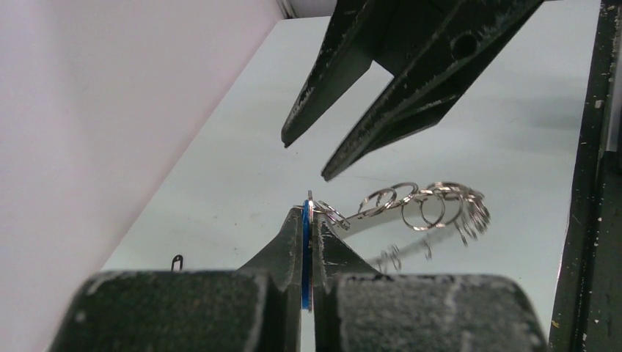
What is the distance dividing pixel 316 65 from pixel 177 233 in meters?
0.54

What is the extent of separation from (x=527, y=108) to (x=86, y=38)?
0.72 meters

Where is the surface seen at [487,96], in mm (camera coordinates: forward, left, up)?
(511, -284, 130)

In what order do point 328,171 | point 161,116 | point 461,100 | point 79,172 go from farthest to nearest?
point 161,116
point 79,172
point 461,100
point 328,171

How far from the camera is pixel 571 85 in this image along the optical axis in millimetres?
469

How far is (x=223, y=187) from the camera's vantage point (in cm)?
61.6

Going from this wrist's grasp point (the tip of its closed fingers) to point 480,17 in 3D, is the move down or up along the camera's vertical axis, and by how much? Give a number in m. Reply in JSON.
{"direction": "up", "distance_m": 0.075}

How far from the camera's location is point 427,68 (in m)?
0.12

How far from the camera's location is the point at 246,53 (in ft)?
2.71

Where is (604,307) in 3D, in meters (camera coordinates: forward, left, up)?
(0.322, -0.299, -0.135)

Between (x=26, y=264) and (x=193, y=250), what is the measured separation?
0.27 meters

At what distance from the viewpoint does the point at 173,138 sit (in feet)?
2.29

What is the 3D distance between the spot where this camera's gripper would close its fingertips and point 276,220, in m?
0.39

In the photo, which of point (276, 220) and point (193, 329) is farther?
point (276, 220)

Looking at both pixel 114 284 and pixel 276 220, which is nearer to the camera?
pixel 114 284

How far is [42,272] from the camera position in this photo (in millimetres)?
542

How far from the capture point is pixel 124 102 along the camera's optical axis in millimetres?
599

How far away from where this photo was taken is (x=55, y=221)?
542 millimetres

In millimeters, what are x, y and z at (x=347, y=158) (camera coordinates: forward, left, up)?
(148, -16, 8)

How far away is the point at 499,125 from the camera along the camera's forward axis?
1.563 feet

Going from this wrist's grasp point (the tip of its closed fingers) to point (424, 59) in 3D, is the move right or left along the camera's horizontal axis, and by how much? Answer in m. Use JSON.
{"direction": "right", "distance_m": 0.046}

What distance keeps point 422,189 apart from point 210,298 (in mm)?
466

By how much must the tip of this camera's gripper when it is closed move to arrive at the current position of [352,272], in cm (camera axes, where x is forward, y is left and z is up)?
(-7.4, -1.1, -0.4)

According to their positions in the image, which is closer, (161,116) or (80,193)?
(80,193)

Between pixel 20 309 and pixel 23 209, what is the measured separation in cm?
17.4

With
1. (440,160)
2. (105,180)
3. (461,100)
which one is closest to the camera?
(440,160)

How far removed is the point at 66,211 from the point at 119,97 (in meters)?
0.23
